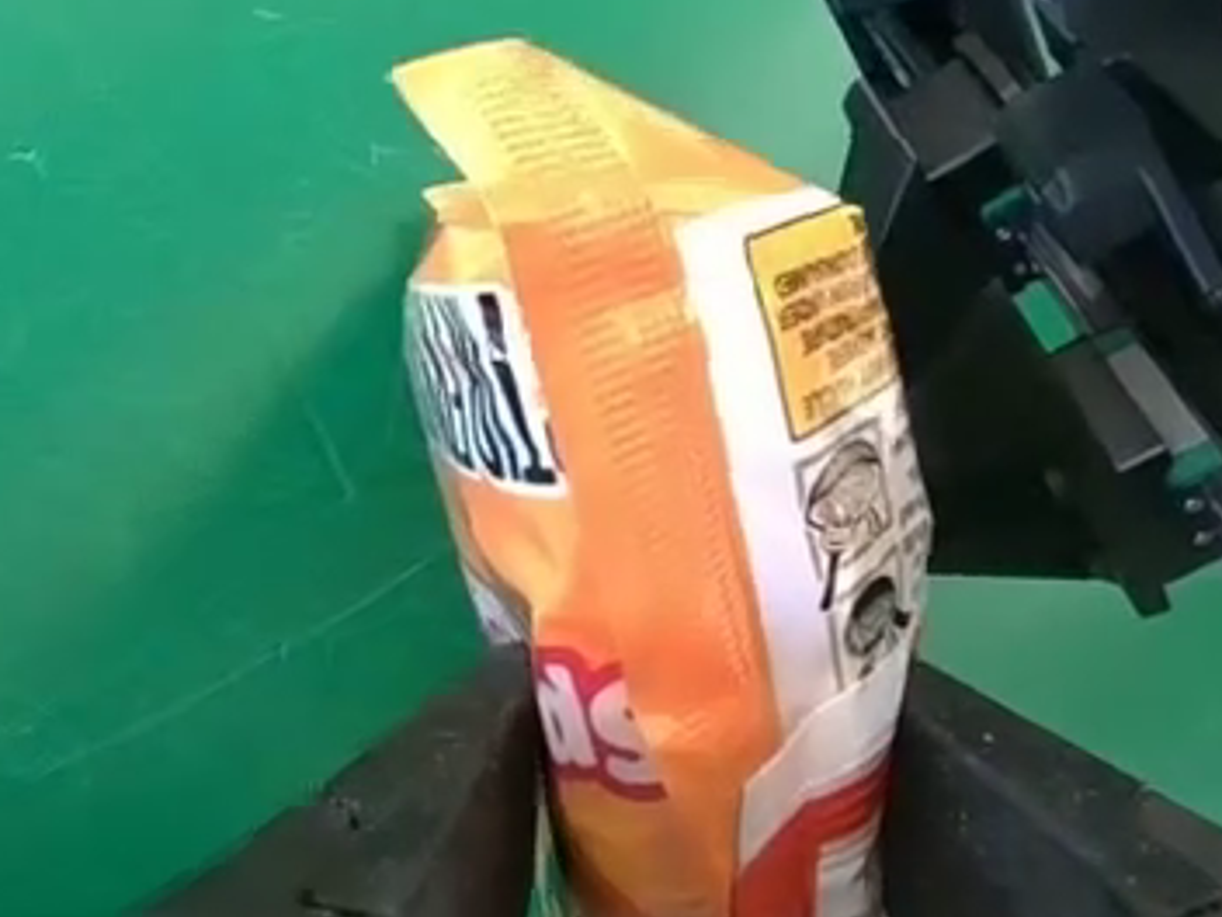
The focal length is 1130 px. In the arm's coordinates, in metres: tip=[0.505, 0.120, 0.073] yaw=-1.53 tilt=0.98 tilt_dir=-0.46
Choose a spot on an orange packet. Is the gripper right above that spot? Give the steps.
Orange packet: at (657, 488)
Where the gripper would land: (700, 694)
Offset right in the image ≈ -0.025 m
Offset up in the image ≈ 0.005 m
Image right, in the arm's axes = (cos(yaw), sin(yaw)) = (cos(-1.53), sin(-1.53)) = (0.041, -0.999)
Image up, in the arm's axes = (-sin(yaw), cos(yaw)) = (0.999, 0.041)
Move = offset right × image right + offset up × image up = -0.025 × (0.041, -0.999) + 0.005 × (0.999, 0.041) = (0.004, 0.025) m
New position = tip + move = (0.505, 0.120) + (0.004, 0.025) = (0.509, 0.145) m
Distance to move = √(0.004² + 0.025²) = 0.025 m
Lined up (within 0.02 m)? 0.025 ≥ 0.02, so no
